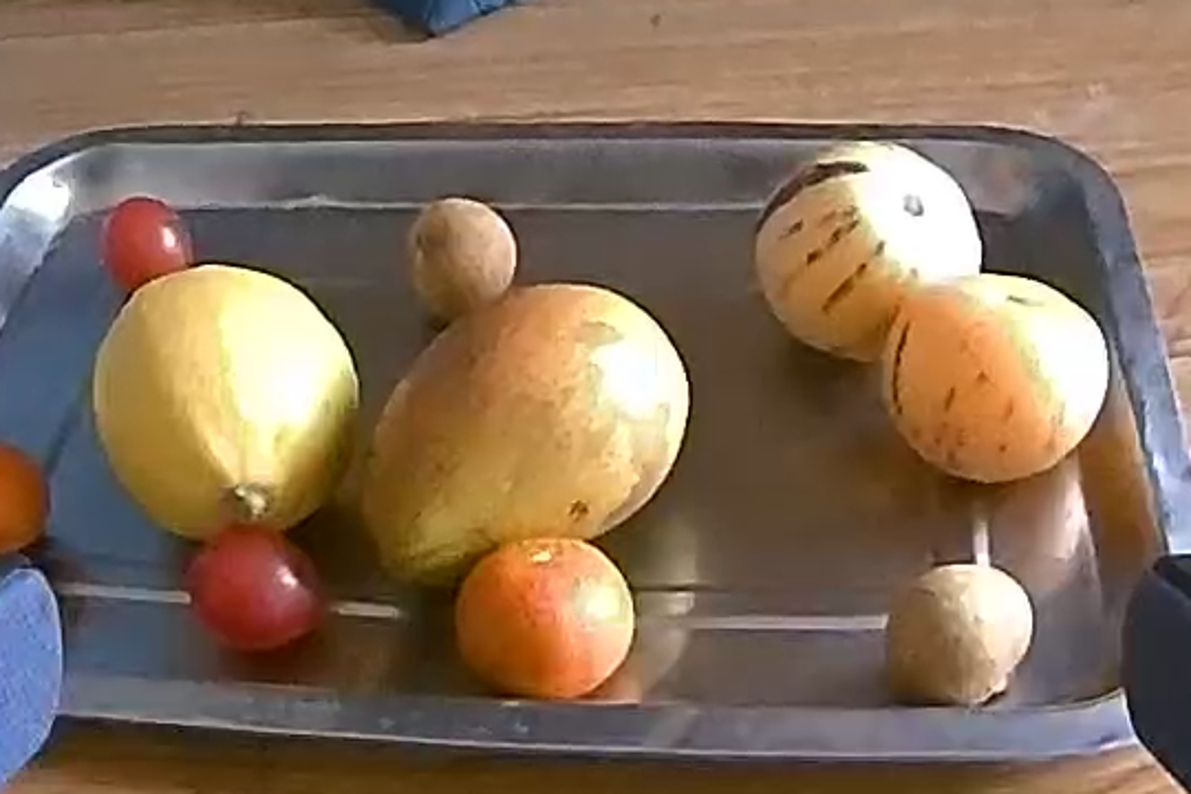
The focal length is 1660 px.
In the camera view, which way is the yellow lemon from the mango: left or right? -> Left.
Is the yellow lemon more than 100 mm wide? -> No.
